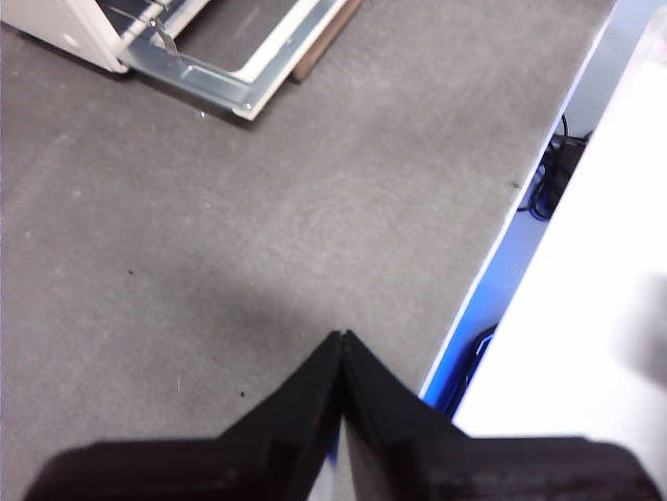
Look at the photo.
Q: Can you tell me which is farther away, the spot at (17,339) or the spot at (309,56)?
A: the spot at (309,56)
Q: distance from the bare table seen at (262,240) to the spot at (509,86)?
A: 26.1 cm
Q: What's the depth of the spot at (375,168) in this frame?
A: 41.2 cm
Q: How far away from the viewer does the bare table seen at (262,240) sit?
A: 39.8 cm
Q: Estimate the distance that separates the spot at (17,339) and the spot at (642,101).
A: 56.0 cm
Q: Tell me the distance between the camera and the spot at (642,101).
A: 40.4 cm
